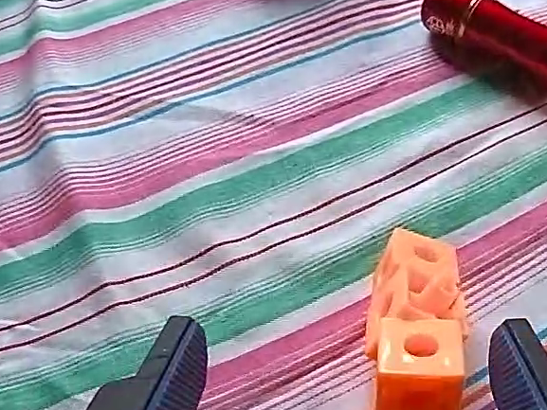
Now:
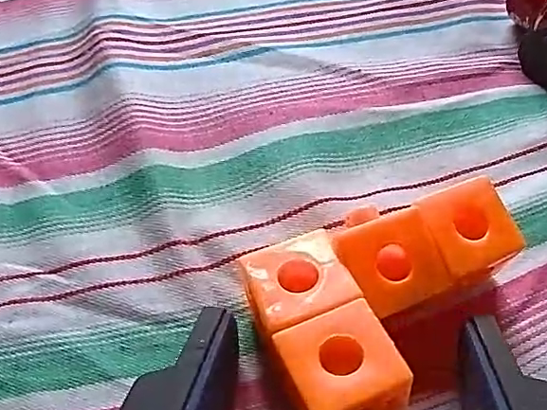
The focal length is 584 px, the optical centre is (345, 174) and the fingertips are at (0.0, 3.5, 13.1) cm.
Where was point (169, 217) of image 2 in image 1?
[102, 265]
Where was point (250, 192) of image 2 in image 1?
[163, 241]
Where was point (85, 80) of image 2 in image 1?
[32, 153]
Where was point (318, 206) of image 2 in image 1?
[214, 250]
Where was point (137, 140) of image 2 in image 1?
[75, 204]
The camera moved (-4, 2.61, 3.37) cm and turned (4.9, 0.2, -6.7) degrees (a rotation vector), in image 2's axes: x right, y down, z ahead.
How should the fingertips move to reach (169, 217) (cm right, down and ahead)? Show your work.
Same point in image 1: (102, 265)
Lens distortion: too large to triangulate
Depth by eye ≈ 14.2 cm
Right of the camera = (x − centre x) × depth / focal length = (169 − 345) × 14.2 / 584 = -4.3 cm
Down from the camera = (y − centre y) × depth / focal length = (217 − 174) × 14.2 / 584 = 1.0 cm
From the fingertips = (right, down, depth) − fingertips = (-4.3, 1.0, 14.2) − (0.0, 3.5, 13.1) = (-4.3, -2.5, 1.1) cm
Is that point where the fingertips would close? no
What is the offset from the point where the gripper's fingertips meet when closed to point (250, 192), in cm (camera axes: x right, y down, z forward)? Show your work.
Same point in image 1: (163, 241)
Lens distortion: too large to triangulate
Depth by eye ≈ 15.2 cm
Right of the camera = (x − centre x) × depth / focal length = (250 − 345) × 15.2 / 584 = -2.5 cm
Down from the camera = (y − centre y) × depth / focal length = (192 − 174) × 15.2 / 584 = 0.5 cm
From the fingertips = (right, down, depth) − fingertips = (-2.5, 0.5, 15.2) − (0.0, 3.5, 13.1) = (-2.5, -3.0, 2.1) cm
Is that point where the fingertips would close? no
